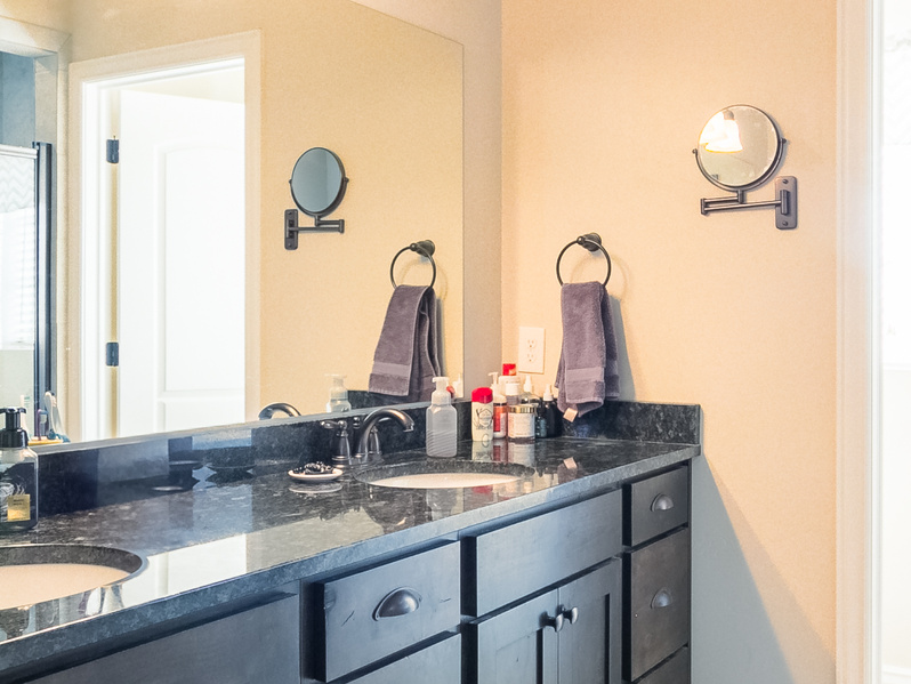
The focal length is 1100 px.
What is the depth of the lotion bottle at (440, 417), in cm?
274.0
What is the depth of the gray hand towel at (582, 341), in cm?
288.5
